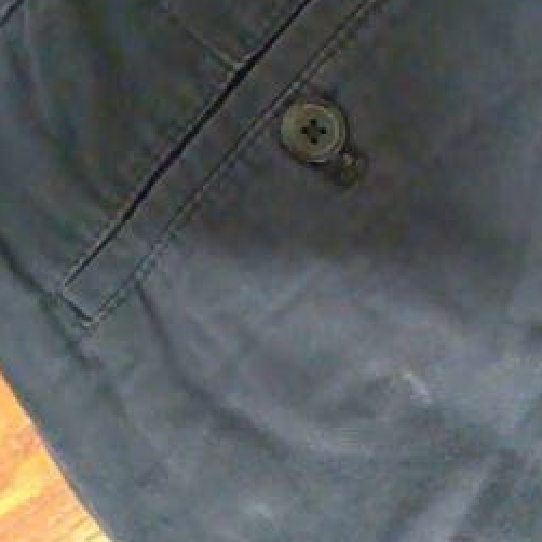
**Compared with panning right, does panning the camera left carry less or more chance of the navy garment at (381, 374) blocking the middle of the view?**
less

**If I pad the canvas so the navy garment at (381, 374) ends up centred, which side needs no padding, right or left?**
left

